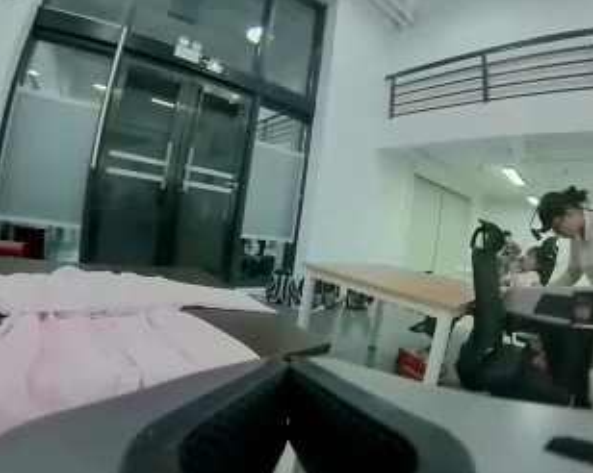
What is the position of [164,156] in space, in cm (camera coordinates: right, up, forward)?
(-138.5, 83.1, 280.3)

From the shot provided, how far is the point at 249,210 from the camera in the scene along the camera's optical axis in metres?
3.559

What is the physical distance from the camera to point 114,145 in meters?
2.483

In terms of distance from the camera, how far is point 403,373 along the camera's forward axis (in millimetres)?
2065

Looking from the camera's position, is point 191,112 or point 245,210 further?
point 245,210

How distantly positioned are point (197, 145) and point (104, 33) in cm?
153.5

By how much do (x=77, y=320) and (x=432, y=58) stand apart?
5.085 meters

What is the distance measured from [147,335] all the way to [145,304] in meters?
0.182

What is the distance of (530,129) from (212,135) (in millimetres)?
3672

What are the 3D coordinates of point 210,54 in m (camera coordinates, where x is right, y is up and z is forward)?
(-1.006, 2.159, 2.981)

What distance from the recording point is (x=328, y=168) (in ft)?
12.565

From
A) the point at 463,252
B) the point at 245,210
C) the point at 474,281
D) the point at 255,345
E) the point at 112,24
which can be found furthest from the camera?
the point at 463,252

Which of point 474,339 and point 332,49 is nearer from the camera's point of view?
point 474,339

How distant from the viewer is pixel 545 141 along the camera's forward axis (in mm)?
2820

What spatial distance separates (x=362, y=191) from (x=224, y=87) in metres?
2.458

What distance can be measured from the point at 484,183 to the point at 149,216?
22.215 feet

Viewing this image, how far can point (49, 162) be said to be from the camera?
7.082 feet

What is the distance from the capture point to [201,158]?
3.056 meters

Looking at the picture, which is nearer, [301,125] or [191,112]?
[191,112]

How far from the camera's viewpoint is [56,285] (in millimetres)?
614

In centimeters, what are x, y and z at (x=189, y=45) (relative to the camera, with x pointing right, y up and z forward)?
(-115.4, 208.4, 265.7)

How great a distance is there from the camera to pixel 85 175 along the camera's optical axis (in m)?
2.387

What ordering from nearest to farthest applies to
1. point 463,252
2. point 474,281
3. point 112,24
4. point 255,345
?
point 255,345, point 474,281, point 112,24, point 463,252
